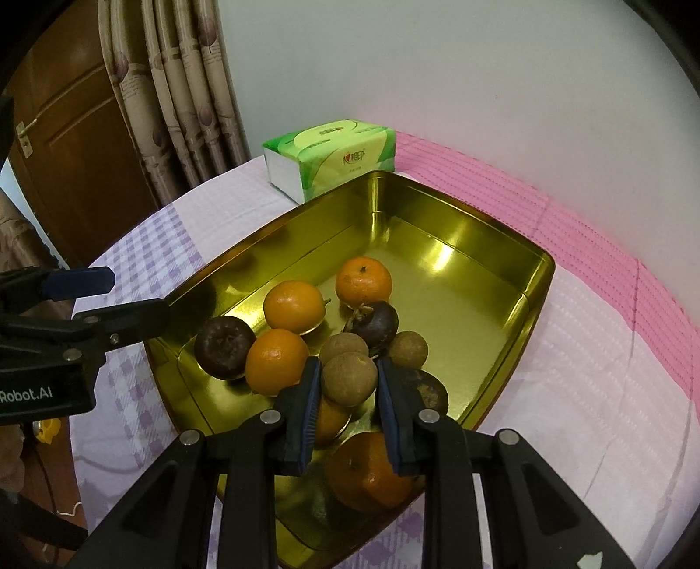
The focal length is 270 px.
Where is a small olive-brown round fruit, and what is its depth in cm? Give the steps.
Pixel: (348, 378)
Edges: (349, 352), (349, 407)
Span in the image = 407 - 352 = 55 px
True span ≈ 2.3 cm
Distance from the camera = focal length × true span / span in the image = 270 × 2.3 / 55 = 11.3 cm
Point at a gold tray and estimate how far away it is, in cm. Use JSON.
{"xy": [470, 281], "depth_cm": 19.9}
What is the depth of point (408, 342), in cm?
14.8
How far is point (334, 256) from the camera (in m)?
0.224
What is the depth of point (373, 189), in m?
0.237
